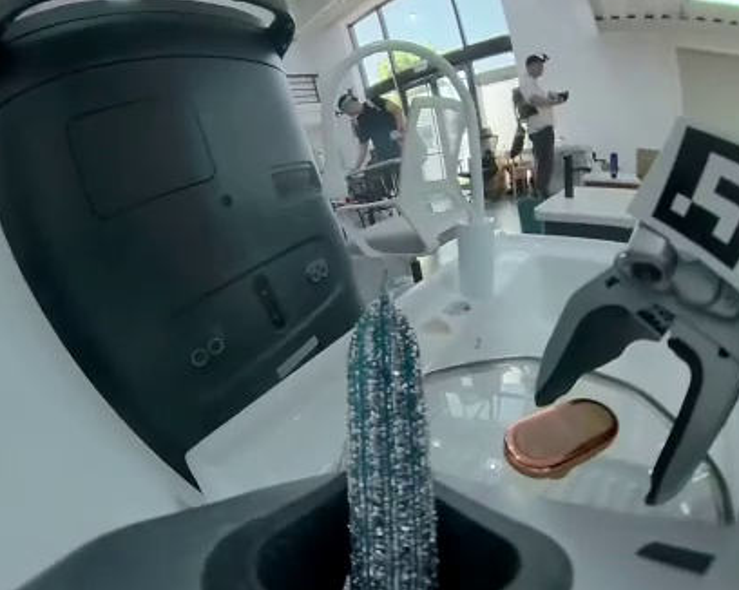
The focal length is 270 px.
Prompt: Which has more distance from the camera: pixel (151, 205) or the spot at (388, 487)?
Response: pixel (151, 205)

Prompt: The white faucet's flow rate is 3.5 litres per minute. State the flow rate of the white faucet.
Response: The white faucet's flow rate is 3.5 litres per minute.

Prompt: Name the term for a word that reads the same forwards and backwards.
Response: a palindrome

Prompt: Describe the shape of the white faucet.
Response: The white faucet curves over in a tall, rounded arch.

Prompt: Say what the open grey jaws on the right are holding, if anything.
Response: The jaws on the right appear to be open and holding nothing, near a shiny copper-coloured piece.

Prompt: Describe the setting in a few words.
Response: a bright indoor room with a white sink

